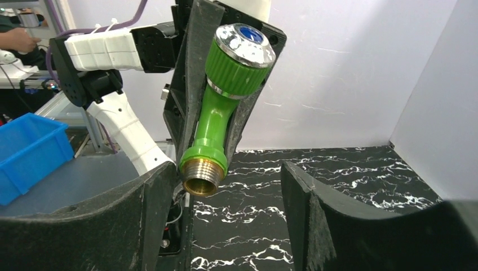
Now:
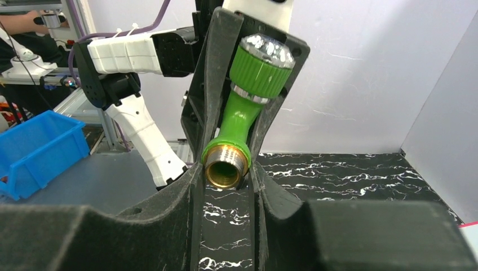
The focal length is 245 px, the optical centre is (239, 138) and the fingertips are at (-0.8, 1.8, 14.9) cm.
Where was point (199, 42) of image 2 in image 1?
[179, 36]
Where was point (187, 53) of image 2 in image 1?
[168, 47]
